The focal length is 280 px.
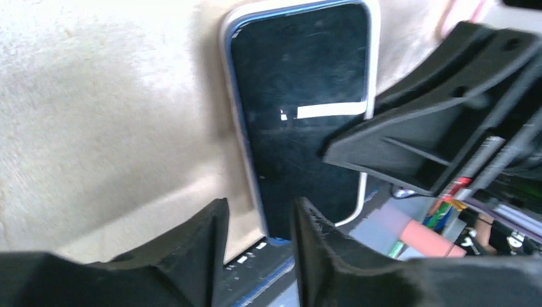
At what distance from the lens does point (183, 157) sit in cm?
14.4

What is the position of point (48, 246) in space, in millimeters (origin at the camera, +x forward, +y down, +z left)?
(118, 39, 98)

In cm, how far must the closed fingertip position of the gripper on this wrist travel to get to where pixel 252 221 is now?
7.7

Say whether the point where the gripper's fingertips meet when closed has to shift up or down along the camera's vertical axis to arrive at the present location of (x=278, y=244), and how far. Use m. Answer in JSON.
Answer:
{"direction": "down", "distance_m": 0.037}

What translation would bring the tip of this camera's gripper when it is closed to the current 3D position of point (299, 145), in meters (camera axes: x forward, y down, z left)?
(0.006, -0.031, -0.021)

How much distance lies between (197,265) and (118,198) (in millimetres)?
72

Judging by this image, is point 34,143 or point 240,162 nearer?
point 34,143

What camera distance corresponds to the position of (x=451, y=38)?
0.562ft

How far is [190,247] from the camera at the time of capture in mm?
79

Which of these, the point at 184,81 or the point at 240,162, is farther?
the point at 240,162

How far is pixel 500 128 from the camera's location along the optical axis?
0.523 feet

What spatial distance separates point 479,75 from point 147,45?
0.16 metres

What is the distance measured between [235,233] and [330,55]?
145 mm

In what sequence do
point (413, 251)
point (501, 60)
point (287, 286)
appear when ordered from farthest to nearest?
point (413, 251) > point (287, 286) > point (501, 60)

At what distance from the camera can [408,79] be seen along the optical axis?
17.4 centimetres

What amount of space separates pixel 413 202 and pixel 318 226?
0.60 m

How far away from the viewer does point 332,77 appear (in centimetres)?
13.7

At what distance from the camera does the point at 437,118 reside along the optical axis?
6.30 inches

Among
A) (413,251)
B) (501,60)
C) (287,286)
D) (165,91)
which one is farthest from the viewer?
(413,251)

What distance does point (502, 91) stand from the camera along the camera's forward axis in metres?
0.15

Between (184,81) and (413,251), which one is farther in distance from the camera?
(413,251)

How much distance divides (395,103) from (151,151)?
0.14 metres

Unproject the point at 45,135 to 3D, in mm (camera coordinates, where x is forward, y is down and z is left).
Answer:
(98, -8, 83)

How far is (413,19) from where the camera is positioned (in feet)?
0.80

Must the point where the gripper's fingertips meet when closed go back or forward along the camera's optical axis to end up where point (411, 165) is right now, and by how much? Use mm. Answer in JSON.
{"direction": "forward", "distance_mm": 30}

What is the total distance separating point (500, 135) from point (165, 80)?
18.5 cm

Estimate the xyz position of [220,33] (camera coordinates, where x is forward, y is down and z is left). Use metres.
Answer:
(0.123, -0.055, 0.025)
